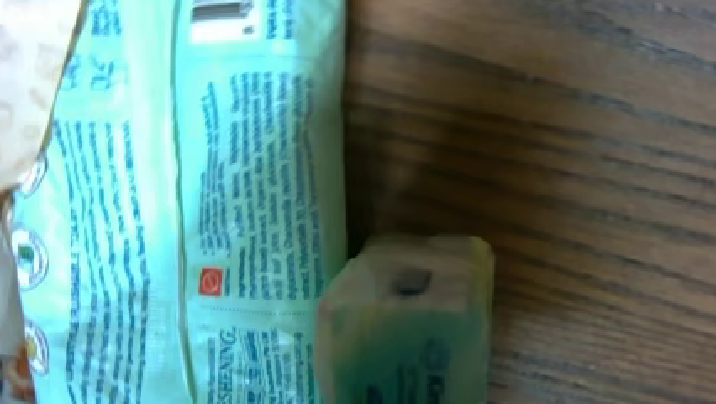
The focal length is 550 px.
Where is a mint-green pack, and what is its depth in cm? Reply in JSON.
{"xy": [179, 238], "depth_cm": 10.6}
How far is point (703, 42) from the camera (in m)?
0.10
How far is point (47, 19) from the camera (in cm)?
9.7
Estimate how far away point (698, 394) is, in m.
0.12
